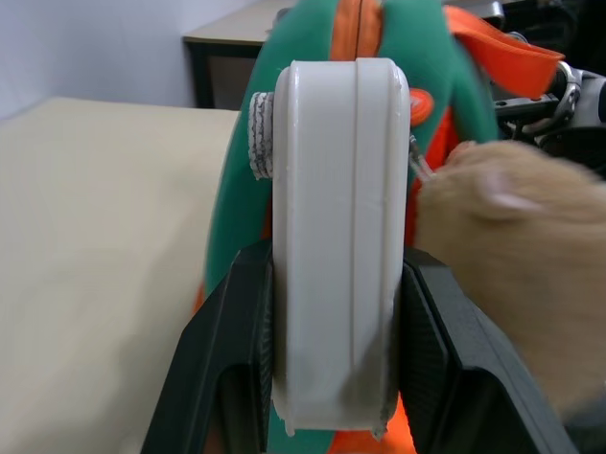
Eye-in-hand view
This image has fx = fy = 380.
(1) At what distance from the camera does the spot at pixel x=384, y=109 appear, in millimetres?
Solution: Depth: 75 mm.
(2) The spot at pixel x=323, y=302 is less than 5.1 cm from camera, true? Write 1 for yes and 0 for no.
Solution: 0
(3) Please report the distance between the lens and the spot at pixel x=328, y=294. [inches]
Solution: Roughly 2.9 in from the viewpoint.
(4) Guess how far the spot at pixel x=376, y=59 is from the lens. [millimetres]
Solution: 79 mm, roughly.
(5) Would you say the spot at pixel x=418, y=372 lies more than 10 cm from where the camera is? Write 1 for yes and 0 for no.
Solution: 0
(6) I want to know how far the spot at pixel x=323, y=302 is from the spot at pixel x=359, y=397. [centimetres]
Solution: Estimated: 2.1 cm.
